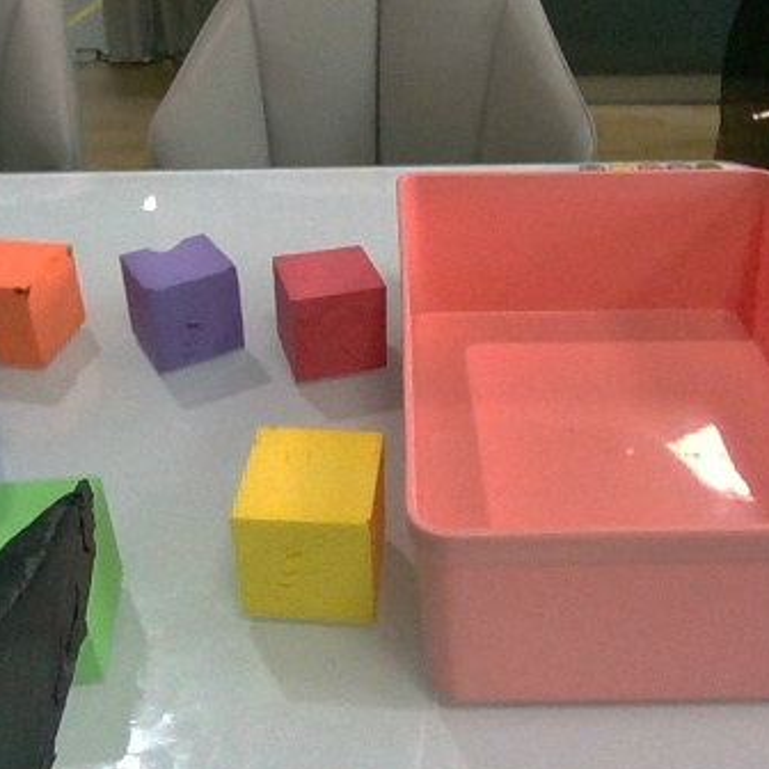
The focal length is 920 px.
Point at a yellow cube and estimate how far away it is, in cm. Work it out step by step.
Pixel: (310, 525)
Edges: (303, 620), (313, 428)
Size in the image = √((313 - 303)² + (620 - 428)²) = 192 px
True size ≈ 8.5 cm
Depth = focal length · true size / size in the image = 920 · 8.5 / 192 = 40.7 cm
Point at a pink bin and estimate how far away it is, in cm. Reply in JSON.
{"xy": [635, 609], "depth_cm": 33.3}
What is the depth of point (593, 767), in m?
0.349
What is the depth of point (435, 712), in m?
0.370
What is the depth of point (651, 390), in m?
0.554
